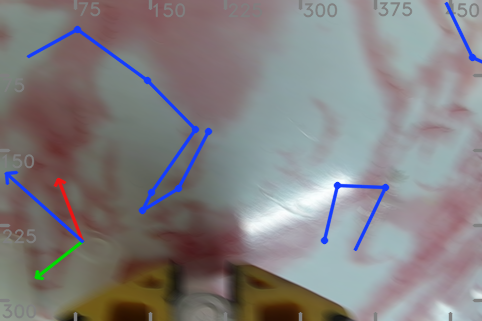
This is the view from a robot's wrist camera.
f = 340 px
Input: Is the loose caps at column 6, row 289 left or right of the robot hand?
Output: Left.
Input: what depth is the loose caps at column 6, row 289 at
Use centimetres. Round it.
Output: 8 cm.
